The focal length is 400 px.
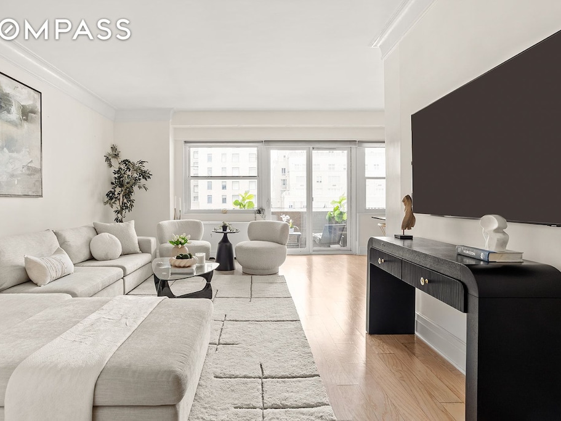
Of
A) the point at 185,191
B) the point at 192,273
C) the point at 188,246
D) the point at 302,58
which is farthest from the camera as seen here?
the point at 185,191

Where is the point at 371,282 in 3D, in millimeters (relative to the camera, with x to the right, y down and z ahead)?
(729, 578, 3198)

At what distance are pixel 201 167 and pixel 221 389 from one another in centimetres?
581

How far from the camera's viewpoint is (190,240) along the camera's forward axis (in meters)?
6.03

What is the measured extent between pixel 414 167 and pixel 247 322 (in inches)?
74.9

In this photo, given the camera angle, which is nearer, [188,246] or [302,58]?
[302,58]

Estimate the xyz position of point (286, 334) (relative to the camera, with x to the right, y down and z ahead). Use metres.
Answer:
(0.04, 0.99, 3.16)

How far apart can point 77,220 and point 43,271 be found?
94.1 inches

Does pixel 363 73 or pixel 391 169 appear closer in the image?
pixel 391 169

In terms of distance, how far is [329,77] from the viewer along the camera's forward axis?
5175 millimetres

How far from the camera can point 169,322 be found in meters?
2.20

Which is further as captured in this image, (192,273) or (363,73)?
(363,73)

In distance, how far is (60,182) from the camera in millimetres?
4991

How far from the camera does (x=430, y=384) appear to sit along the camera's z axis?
7.76 feet

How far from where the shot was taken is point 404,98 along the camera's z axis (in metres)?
3.47

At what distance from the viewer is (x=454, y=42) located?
8.72 feet

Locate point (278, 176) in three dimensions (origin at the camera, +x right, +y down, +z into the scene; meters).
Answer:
(-0.04, -0.66, 7.72)

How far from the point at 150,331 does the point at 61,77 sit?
4.14m

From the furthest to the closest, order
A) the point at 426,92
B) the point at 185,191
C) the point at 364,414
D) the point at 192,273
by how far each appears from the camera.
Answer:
the point at 185,191, the point at 192,273, the point at 426,92, the point at 364,414

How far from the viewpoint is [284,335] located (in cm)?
313

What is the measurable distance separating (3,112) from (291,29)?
9.36ft

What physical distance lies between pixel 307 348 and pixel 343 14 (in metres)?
2.76

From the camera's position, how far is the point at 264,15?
338 centimetres
